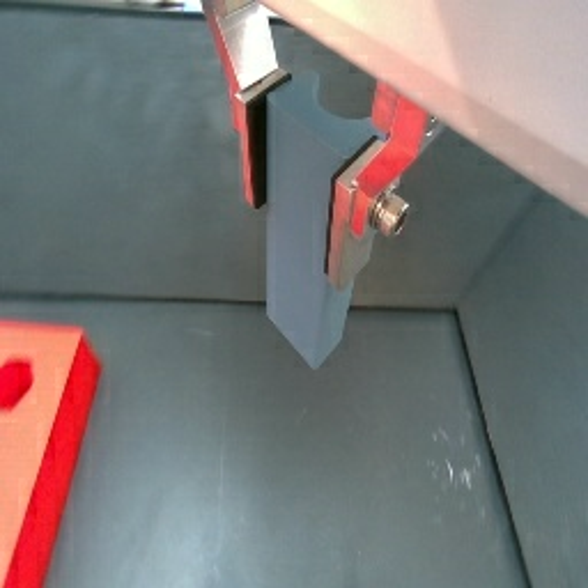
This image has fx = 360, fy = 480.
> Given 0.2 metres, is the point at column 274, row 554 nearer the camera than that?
No
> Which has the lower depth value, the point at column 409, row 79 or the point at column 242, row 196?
The point at column 409, row 79
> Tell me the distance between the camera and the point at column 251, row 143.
0.134 metres
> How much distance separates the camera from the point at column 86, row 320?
0.372 metres
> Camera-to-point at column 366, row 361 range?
0.370 metres
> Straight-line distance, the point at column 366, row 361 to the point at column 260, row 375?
0.109 metres
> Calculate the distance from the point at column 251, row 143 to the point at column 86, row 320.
0.315 metres
